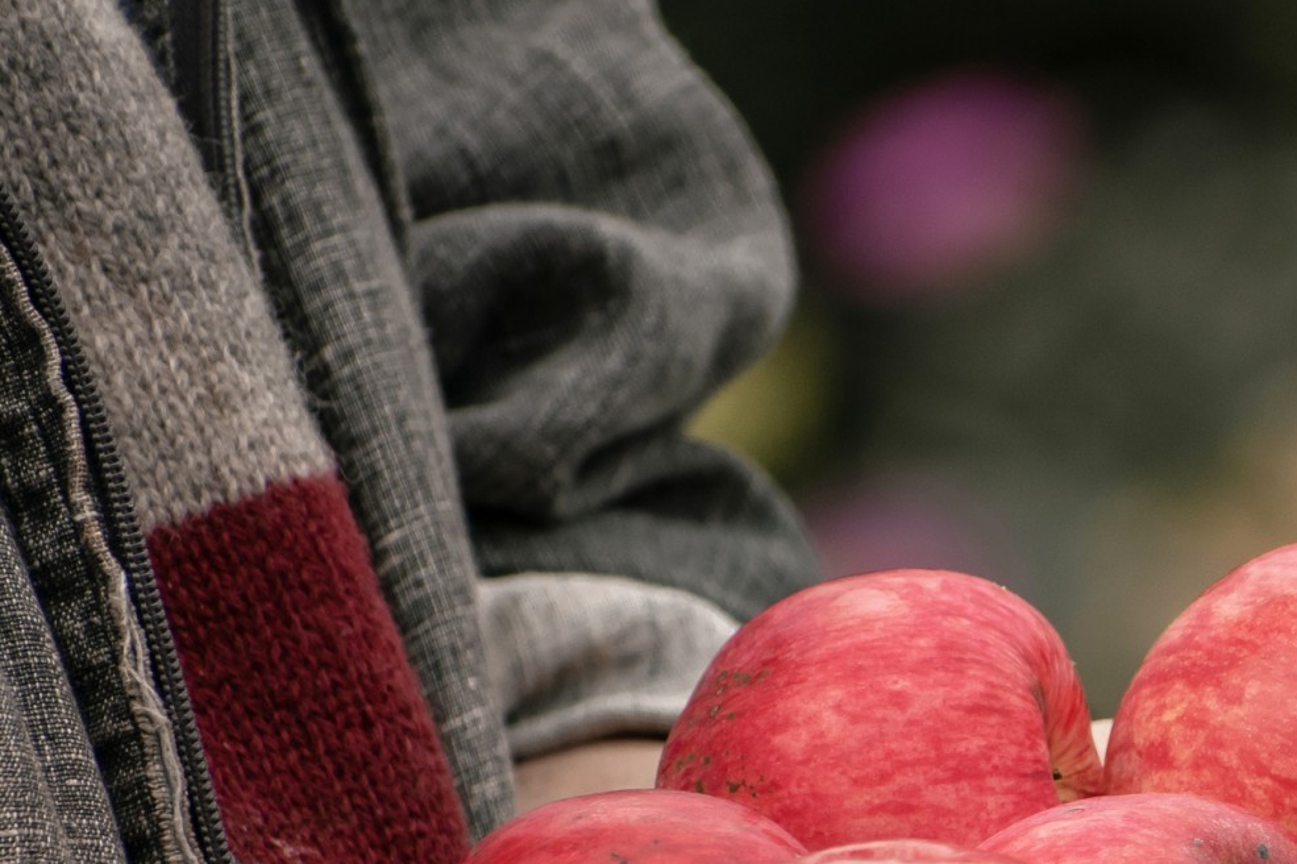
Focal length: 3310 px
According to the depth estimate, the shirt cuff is 65.5 centimetres from the camera.
